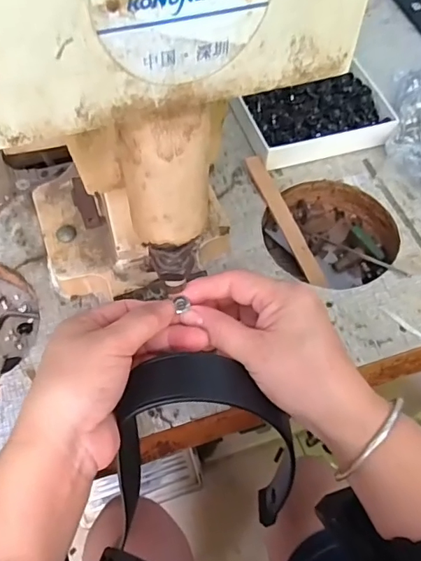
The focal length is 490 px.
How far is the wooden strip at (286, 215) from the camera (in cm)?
43.2
